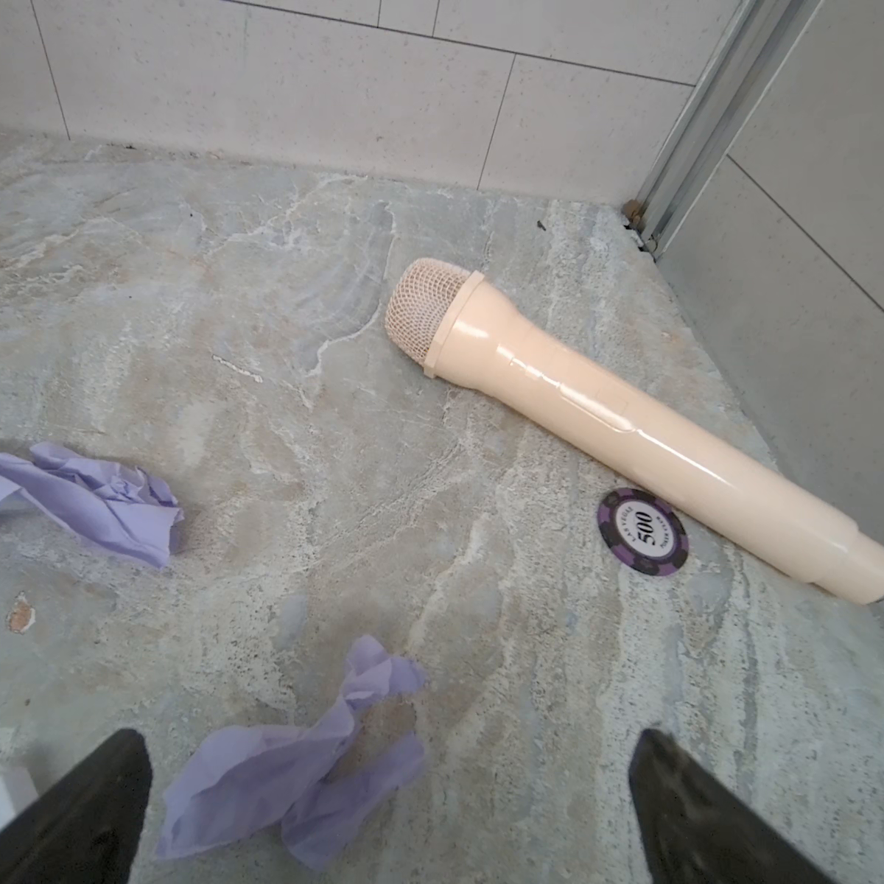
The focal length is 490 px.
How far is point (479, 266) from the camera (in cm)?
31.6
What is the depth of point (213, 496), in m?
0.196
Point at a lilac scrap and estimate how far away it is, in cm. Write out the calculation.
Position in the image: (247, 784)
Edge pixels: (254, 726), (356, 831)
Size in the image = √((356 − 254)² + (831 − 726)²) = 146 px
Actual size ≈ 3.9 cm
Distance from the camera = focal length × actual size / size in the image = 490 × 3.9 / 146 = 13.1 cm
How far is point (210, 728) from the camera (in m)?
0.152
